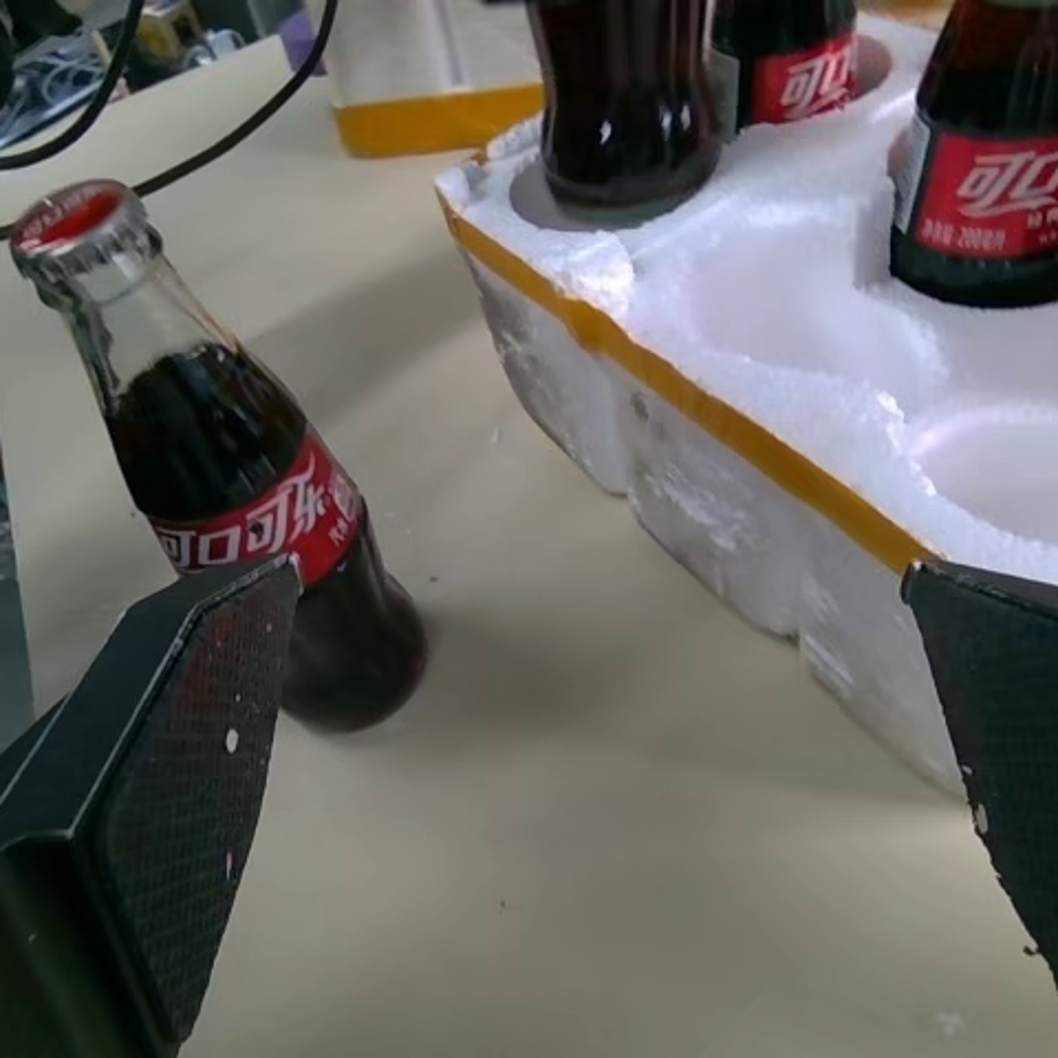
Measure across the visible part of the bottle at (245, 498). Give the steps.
True size ≈ 16.6 cm
Edges: (37, 203), (394, 709)
Size in the image = √((394 − 37)² + (709 − 203)²) = 619 px
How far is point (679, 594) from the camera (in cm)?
28.1
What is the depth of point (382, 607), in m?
0.255
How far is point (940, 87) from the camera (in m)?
0.223
